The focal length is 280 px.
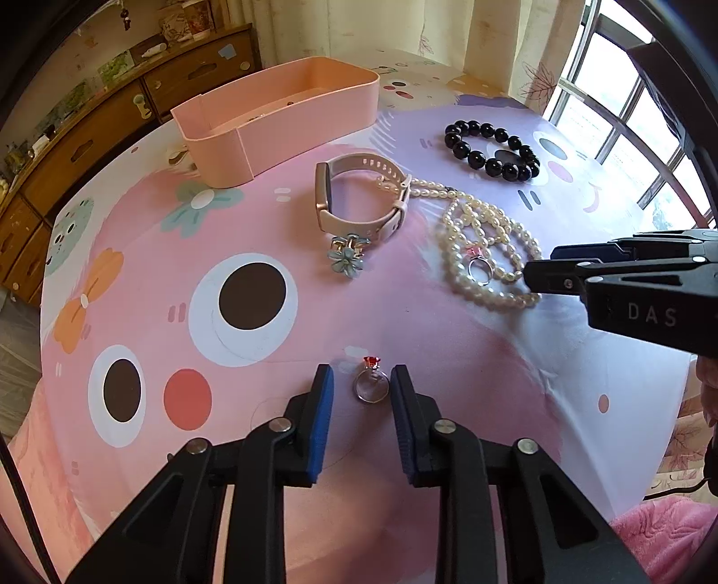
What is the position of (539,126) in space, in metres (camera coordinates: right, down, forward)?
(0.237, -0.232, 0.245)

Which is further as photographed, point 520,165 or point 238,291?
point 520,165

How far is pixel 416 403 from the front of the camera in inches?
3.48

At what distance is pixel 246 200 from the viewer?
17.8 centimetres

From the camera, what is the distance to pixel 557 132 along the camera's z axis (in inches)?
9.71

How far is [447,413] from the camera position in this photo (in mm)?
122

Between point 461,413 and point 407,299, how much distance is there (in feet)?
0.22

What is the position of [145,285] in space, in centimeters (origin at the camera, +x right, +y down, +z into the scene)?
(-14.8, -1.3, 15.1)

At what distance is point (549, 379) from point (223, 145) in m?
0.25

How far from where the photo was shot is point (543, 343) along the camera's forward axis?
0.443ft

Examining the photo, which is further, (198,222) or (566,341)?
(198,222)

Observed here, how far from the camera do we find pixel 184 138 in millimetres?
143

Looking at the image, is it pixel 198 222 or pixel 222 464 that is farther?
pixel 198 222

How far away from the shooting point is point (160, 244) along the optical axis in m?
0.17

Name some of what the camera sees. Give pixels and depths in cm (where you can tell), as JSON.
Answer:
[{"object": "window", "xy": [628, 112]}, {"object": "black bead bracelet", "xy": [492, 149]}, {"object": "pink tray", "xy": [287, 121], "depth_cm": 16.4}, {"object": "flower charm", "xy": [346, 260], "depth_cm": 14.4}, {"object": "pink watch", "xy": [359, 196], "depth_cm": 17.6}, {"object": "wooden sideboard", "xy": [90, 134]}]

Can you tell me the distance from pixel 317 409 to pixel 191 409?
0.279 ft

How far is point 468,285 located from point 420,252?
3.4cm

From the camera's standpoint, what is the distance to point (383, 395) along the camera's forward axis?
12.6 centimetres
